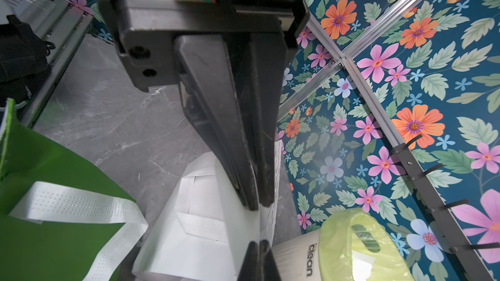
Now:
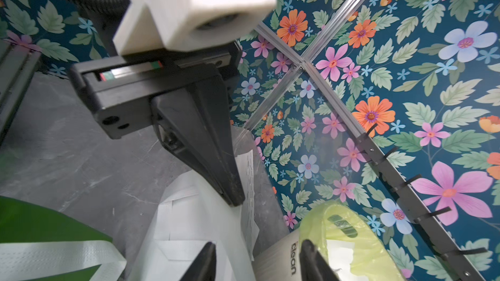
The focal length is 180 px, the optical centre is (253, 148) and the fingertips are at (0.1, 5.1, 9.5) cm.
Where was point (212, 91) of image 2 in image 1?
[270, 51]
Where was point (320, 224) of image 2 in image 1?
[345, 230]
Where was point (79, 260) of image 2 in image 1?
[107, 214]
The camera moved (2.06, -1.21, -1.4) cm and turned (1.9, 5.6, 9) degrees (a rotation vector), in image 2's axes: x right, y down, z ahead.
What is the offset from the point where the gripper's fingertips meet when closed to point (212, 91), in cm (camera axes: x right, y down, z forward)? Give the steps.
Same point in image 1: (270, 51)
Lens distortion: small
With the camera's turn undone = (270, 51) rotated by (-1.9, -5.6, -9) degrees = (238, 59)
Parallax in y = 59 - 91 = -32 px
Pixels from centre = 59 - 148 = -89 px
Depth = (focal length * move down - pixels from centre * move ahead) / parallax = (180 * (-1.21) - (-89) * (-1.4)) / (-32) = (-217.8 - 124.6) / (-32) = -342.4 / (-32) = 10.7 cm
Right of the camera: about -2.5 cm
Down from the camera: about -3.1 cm
Offset = (right, down, depth) - fingertips = (-2.5, -3.1, 10.7) - (0.1, 5.1, 9.5) = (-2.6, -8.2, 1.2) cm
If I closed now, would that point be between the fingertips? no
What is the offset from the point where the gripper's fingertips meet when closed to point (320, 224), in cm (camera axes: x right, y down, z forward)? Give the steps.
Same point in image 1: (345, 230)
Lens distortion: small
With the camera's turn undone = (345, 230) rotated by (-1.9, -5.6, -9) degrees = (336, 220)
Parallax in x = 336 - 320 = 16 px
Pixels from centre = 336 - 253 = 83 px
Depth = (focal length * move right - pixels from centre * move ahead) / parallax = (180 * 2.06 - 83 * (-1.4)) / 16 = (370.8 - (-116.2)) / 16 = 487 / 16 = 30.4 cm
Right of the camera: about 11.2 cm
Down from the camera: about 12.1 cm
Offset = (right, down, depth) - fingertips = (11.2, 12.1, 30.4) - (0.1, 5.1, 9.5) = (11.1, 7.0, 20.9) cm
If I closed now, would that point be between the fingertips? no
